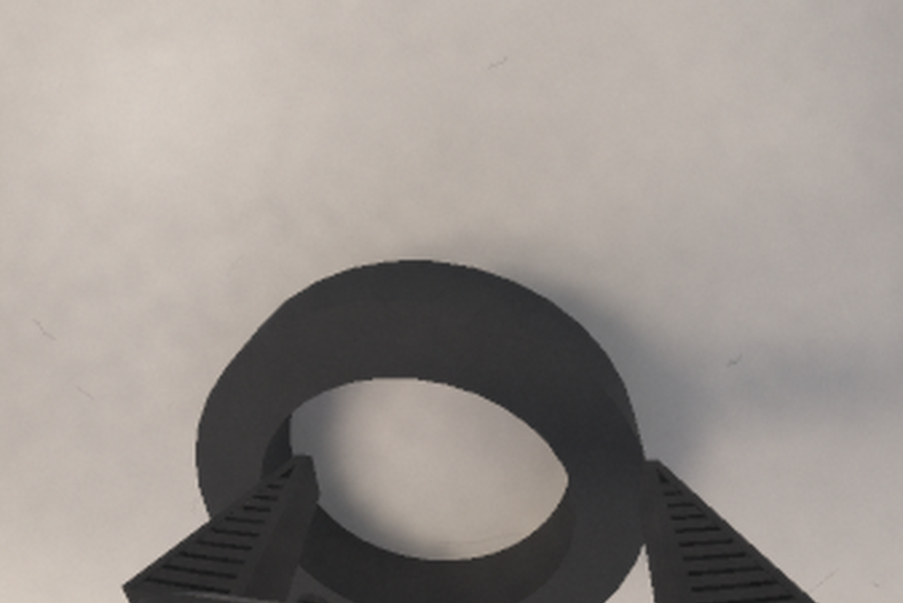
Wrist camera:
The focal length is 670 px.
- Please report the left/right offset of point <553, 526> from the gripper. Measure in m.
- Right 0.017 m.
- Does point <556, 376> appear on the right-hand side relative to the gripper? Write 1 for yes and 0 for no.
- 1
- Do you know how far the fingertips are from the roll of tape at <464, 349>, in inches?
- 1.0 in.
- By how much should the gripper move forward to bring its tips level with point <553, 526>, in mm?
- 32 mm.
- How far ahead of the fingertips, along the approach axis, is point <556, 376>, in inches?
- 0.6 in.
